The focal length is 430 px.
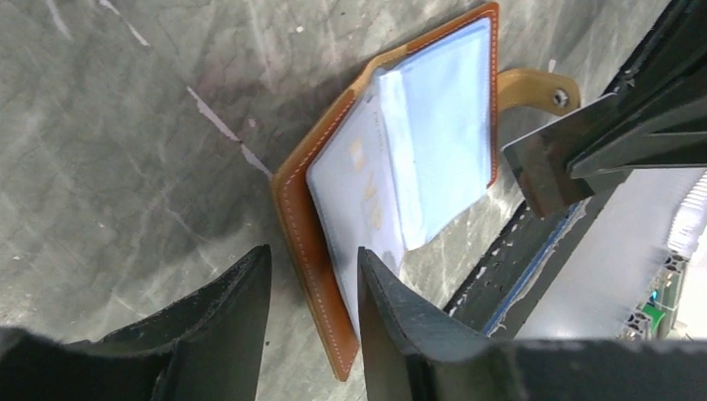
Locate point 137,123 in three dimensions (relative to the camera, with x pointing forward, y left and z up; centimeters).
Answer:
(12.5, 6.5, 2.3)

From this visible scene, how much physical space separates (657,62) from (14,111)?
255 mm

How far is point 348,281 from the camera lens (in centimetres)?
16.0

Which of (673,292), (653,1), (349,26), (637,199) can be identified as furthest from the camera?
(673,292)

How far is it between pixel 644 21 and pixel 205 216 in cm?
35.7

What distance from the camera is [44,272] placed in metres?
0.122

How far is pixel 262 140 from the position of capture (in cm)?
15.5

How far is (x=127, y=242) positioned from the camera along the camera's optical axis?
13.5cm

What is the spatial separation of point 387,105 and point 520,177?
0.103m

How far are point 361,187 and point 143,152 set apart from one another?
7.7 centimetres

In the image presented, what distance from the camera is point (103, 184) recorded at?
0.125 metres

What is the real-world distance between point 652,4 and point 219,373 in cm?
39.9

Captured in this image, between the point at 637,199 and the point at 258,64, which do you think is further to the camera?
the point at 637,199

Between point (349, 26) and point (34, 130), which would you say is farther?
point (349, 26)

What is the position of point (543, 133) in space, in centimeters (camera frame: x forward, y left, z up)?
(22.4, -9.7, 3.4)

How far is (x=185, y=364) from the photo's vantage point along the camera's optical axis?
0.059 meters

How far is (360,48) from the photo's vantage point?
16.9 centimetres

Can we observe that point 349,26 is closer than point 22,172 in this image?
No

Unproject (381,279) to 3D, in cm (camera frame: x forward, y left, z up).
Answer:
(10.8, -0.7, -2.0)

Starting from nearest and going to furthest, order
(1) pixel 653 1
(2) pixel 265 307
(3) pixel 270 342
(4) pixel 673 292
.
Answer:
(2) pixel 265 307 < (3) pixel 270 342 < (1) pixel 653 1 < (4) pixel 673 292

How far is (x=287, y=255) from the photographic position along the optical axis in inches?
7.19

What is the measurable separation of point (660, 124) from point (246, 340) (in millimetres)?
214

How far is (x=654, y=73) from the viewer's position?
8.17 inches
